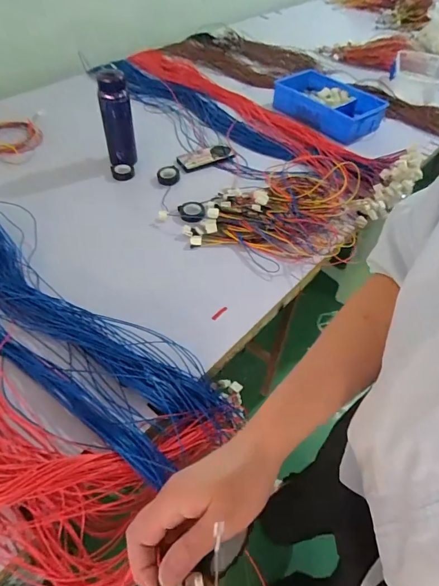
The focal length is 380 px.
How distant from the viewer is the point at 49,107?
1.19 metres

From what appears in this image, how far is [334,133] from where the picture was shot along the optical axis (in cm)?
116.0

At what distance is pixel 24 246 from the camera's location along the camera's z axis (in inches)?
32.65

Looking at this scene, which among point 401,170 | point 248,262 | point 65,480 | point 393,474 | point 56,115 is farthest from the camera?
point 56,115

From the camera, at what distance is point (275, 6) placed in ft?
6.34

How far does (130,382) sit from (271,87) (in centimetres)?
120.4

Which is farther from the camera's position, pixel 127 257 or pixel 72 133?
pixel 72 133

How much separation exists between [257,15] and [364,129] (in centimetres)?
102.1

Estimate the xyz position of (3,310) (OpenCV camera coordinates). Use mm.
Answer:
(-407, 32, 720)

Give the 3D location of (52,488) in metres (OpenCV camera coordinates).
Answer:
(-0.225, 0.263, 0.514)

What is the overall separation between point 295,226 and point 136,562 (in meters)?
0.74

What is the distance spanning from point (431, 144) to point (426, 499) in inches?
48.92

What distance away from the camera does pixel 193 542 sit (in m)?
0.27

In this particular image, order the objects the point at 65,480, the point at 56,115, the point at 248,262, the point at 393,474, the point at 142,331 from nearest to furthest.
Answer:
the point at 393,474, the point at 65,480, the point at 142,331, the point at 248,262, the point at 56,115

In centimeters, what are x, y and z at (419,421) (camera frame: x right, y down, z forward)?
(12.4, 8.0, 23.7)

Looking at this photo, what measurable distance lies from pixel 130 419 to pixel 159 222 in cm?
47.6

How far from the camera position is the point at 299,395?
35.3 cm

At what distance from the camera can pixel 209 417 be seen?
2.183 ft

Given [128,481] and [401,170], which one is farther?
[401,170]

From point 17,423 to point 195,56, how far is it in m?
1.46

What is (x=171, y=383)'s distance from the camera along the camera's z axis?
64.0 centimetres

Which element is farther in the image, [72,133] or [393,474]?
[72,133]

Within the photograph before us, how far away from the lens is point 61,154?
131.3cm
